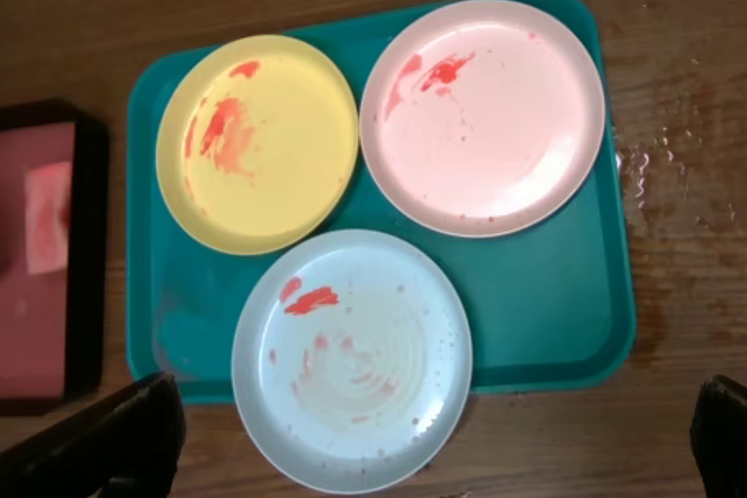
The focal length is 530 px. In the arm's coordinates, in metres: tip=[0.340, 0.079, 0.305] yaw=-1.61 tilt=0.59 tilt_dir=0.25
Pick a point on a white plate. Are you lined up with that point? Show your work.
White plate: pixel (350, 349)
Going straight down, the gripper lands at: (516, 306)
Gap right in the picture ≈ -0.126 m
Gap up in the picture ≈ -0.034 m
Picture right, in the arm's axes = (cos(yaw), sin(yaw)) = (cos(-1.61), sin(-1.61)) = (-0.039, -0.999)
Picture up, in the arm's axes = (-sin(yaw), cos(yaw)) = (0.999, -0.039)
Move = gap right × picture right + gap up × picture up = -0.126 × (-0.039, -0.999) + (-0.034) × (0.999, -0.039) = (-0.029, 0.127) m
Goal = tip + move = (0.340, 0.079) + (-0.029, 0.127) = (0.311, 0.206) m
Distance to move = √((-0.029)² + 0.127²) = 0.130 m
Lined up (within 0.02 m)? 0.130 ≥ 0.02, so no
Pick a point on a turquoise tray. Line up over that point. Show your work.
Turquoise tray: pixel (540, 280)
Going straight down, the gripper lands at: (516, 306)
Gap right in the picture ≈ 0.018 m
Gap up in the picture ≈ 0.020 m
Picture right, in the arm's axes = (cos(yaw), sin(yaw)) = (cos(-1.61), sin(-1.61)) = (-0.039, -0.999)
Picture up, in the arm's axes = (-sin(yaw), cos(yaw)) = (0.999, -0.039)
Move = gap right × picture right + gap up × picture up = 0.018 × (-0.039, -0.999) + 0.020 × (0.999, -0.039) = (0.019, -0.019) m
Goal = tip + move = (0.340, 0.079) + (0.019, -0.019) = (0.359, 0.060) m
Distance to move = √(0.019² + (-0.019)²) = 0.027 m
Lined up before moving (within 0.02 m)? 0.027 ≥ 0.02, so no
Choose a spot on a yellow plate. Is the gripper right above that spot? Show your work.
Yellow plate: pixel (255, 143)
Going straight down, the gripper lands at: (516, 306)
Gap right in the picture ≈ -0.219 m
Gap up in the picture ≈ 0.135 m
Picture right, in the arm's axes = (cos(yaw), sin(yaw)) = (cos(-1.61), sin(-1.61)) = (-0.039, -0.999)
Picture up, in the arm's axes = (-sin(yaw), cos(yaw)) = (0.999, -0.039)
Move = gap right × picture right + gap up × picture up = -0.219 × (-0.039, -0.999) + 0.135 × (0.999, -0.039) = (0.143, 0.214) m
Goal = tip + move = (0.340, 0.079) + (0.143, 0.214) = (0.483, 0.293) m
Distance to move = √(0.143² + 0.214²) = 0.257 m
Lined up (within 0.02 m)? 0.257 ≥ 0.02, so no
